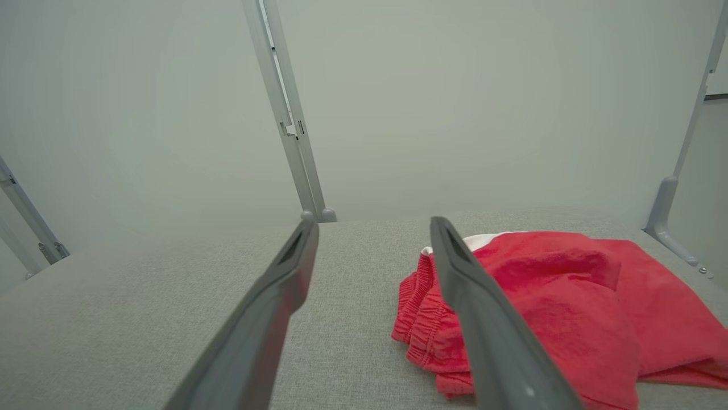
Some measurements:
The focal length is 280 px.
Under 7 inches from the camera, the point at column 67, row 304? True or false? False.
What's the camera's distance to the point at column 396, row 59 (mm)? It's 654 millimeters away.
